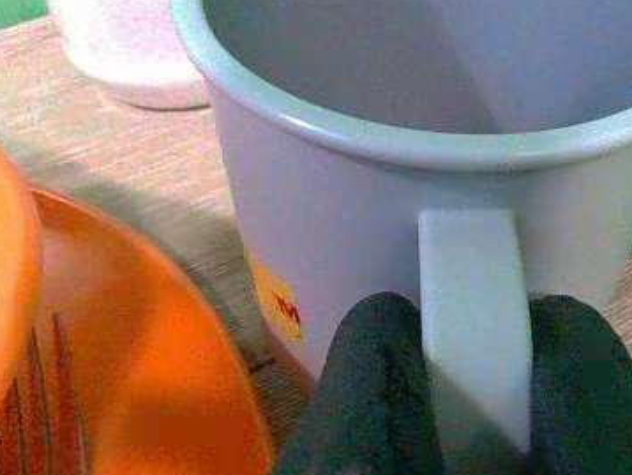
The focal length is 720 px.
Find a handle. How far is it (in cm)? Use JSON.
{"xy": [474, 288], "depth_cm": 7.9}
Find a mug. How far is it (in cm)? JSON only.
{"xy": [458, 64], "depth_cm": 16.3}
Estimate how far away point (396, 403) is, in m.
0.068
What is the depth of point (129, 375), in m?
0.167
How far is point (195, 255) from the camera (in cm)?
20.0
